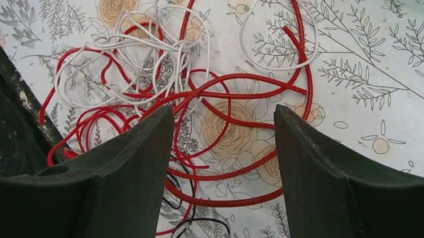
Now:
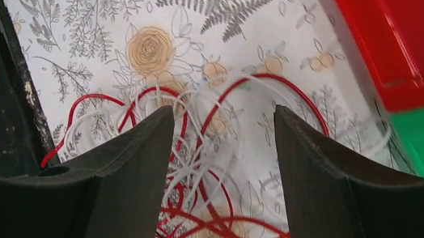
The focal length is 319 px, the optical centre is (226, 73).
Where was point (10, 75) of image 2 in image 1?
[3, 89]
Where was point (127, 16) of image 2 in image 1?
out of view
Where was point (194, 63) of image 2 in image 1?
out of view
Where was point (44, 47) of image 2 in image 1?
[28, 46]
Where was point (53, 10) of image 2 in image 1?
[29, 14]
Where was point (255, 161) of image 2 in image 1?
[236, 46]
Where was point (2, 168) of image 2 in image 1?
[11, 174]
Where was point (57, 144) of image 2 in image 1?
[56, 123]
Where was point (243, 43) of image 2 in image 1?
out of view
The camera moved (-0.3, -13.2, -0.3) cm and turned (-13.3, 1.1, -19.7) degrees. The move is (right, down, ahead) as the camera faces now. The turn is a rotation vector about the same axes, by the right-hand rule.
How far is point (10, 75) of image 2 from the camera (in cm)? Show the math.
Match in image 1: (3, 89)
Lens distortion: small
Without the rotation = (3, 89) rotated by (13.3, -1.1, 19.7) degrees = (5, -67)
Shift in y = -67 - 75 = -142 px
Pixels from centre = -67 - 73 = -140 px
Depth = (focal length · move down - pixels from centre · move ahead) / shift = (319 · (-13.2) - (-140) · (-0.3)) / (-142) = (-4210.8 - 42) / (-142) = -4252.8 / (-142) = 29.9 cm
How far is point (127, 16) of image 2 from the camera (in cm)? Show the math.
Match in image 1: out of view, so can't triangulate
Estimated depth ≈ 26.0 cm
